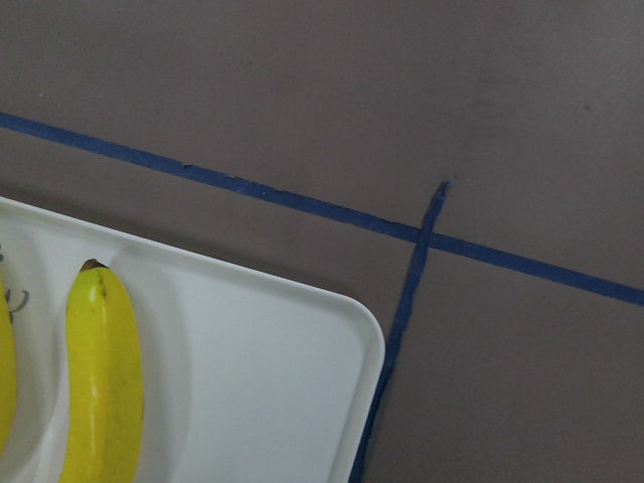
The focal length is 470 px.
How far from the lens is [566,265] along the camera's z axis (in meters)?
0.301

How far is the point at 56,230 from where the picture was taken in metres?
0.309

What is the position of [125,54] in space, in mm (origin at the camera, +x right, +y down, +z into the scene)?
(-134, -129, 318)

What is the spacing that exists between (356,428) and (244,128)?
0.207 m

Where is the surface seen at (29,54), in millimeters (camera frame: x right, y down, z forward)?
(-201, -130, 320)

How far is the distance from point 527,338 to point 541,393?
3.6 cm

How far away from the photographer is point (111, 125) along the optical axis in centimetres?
31.5

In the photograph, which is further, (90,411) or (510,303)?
(510,303)

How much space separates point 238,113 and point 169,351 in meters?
0.163

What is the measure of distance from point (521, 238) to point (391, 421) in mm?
144

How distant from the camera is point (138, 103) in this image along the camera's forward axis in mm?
316

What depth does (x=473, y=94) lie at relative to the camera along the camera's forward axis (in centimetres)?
31.0

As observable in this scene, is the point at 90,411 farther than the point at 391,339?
No

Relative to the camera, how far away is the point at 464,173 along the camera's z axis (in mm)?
307

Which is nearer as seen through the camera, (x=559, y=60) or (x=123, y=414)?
(x=123, y=414)

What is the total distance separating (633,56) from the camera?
308 millimetres

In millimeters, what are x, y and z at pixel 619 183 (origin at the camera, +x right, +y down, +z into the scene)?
(193, -39, 304)

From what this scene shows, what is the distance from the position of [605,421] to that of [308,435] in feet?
0.617

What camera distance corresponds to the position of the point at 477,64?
31.1 cm

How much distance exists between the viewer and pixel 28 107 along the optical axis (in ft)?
1.041

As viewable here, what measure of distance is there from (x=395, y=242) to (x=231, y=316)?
11.7 cm
